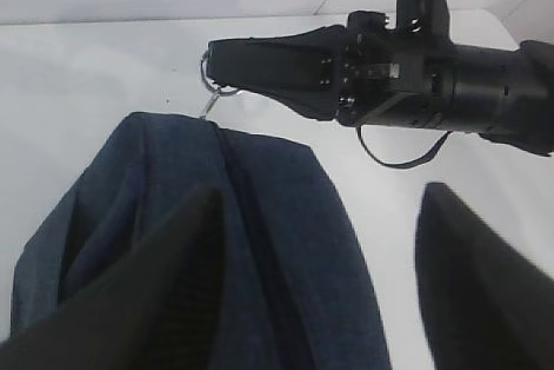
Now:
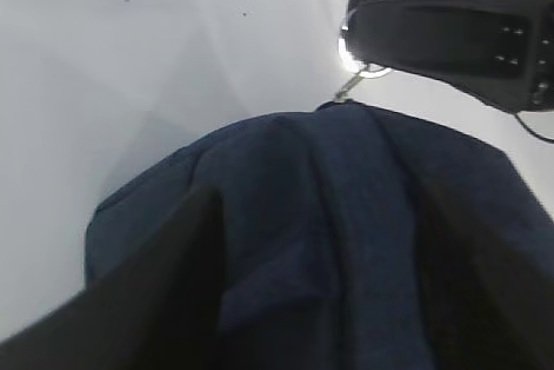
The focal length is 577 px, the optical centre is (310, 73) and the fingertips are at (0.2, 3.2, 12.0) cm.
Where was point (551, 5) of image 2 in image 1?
[352, 40]
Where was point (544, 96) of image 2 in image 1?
[353, 107]
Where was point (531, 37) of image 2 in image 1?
[336, 61]
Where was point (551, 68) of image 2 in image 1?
[352, 84]
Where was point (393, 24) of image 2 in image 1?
[239, 55]
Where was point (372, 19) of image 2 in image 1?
[224, 53]
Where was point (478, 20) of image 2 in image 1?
[305, 55]
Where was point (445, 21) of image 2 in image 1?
[279, 54]
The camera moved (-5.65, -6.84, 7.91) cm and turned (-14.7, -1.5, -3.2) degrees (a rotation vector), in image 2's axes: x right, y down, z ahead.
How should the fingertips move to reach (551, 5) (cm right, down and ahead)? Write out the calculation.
In image 1: (352, 40)
Lens distortion: small
Without the rotation = (352, 40) rotated by (14.7, 1.5, 3.2) degrees = (376, -111)
Shift in x = 376 − 551 = -175 px
Pixels from centre = 376 − 310 = 66 px
Depth = (focal length × move right − pixels from centre × move ahead) ÷ shift = (577 × (-5.65) − 66 × 7.91) ÷ (-175) = (-3260.05 − 522.06) ÷ (-175) = -3782.11 ÷ (-175) = 21.6 cm
Right of the camera = (x − centre x) × depth ÷ focal length = (551 − 310) × 21.6 ÷ 577 = 9.0 cm
Down from the camera = (y − centre y) × depth ÷ focal length = (5 − 73) × 21.6 ÷ 577 = -2.5 cm
Offset = (right, down, depth) − fingertips = (9.0, -2.5, 21.6) − (0.2, 3.2, 12.0) = (8.8, -5.7, 9.6) cm
Between the fingers? no
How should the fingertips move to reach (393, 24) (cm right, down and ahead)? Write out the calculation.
In image 1: (239, 55)
Lens distortion: small
Without the rotation = (239, 55) rotated by (14.7, 1.5, 3.2) degrees = (257, -101)
Shift in x = 257 − 393 = -136 px
Pixels from centre = 257 − 310 = -53 px
Depth = (focal length × move right − pixels from centre × move ahead) ÷ shift = (577 × (-5.65) − (-53) × 7.91) ÷ (-136) = (-3260.05 − (-419.23)) ÷ (-136) = -2840.82 ÷ (-136) = 20.9 cm
Right of the camera = (x − centre x) × depth ÷ focal length = (393 − 310) × 20.9 ÷ 577 = 3.0 cm
Down from the camera = (y − centre y) × depth ÷ focal length = (24 − 73) × 20.9 ÷ 577 = -1.8 cm
Offset = (right, down, depth) − fingertips = (3.0, -1.8, 20.9) − (0.2, 3.2, 12.0) = (2.8, -5.0, 8.9) cm
Between the fingers? no
